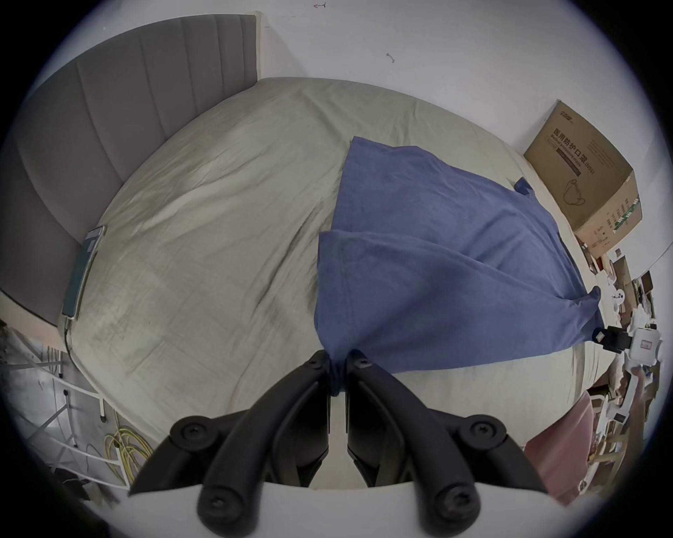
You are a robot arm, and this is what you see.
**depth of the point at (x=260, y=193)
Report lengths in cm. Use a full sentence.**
The z-distance from the camera to the point at (x=260, y=193) is 23 centimetres.

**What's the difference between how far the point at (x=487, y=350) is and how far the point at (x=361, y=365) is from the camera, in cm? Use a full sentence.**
The distance from the camera to the point at (x=487, y=350) exceeds that to the point at (x=361, y=365) by 8 centimetres.

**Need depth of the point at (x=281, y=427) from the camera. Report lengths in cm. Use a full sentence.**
Along the camera's viewing axis, the point at (x=281, y=427) is 5 centimetres out.

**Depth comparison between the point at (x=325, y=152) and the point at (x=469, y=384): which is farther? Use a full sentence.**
Of the pair the point at (x=325, y=152) and the point at (x=469, y=384), the one farther out is the point at (x=325, y=152).

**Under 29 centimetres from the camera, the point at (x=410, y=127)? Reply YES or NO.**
NO

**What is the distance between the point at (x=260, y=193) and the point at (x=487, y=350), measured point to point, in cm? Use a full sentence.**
A string stretched from the point at (x=260, y=193) to the point at (x=487, y=350) would measure 33 centimetres.

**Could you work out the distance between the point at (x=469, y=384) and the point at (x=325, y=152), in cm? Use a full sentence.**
From the point at (x=469, y=384) to the point at (x=325, y=152) it is 38 centimetres.

